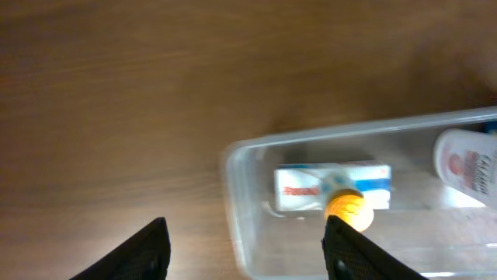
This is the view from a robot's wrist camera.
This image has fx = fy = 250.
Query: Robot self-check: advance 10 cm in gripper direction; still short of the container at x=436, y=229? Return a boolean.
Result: true
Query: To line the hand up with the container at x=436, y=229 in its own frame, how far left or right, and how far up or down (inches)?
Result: right 8.7, down 5.9
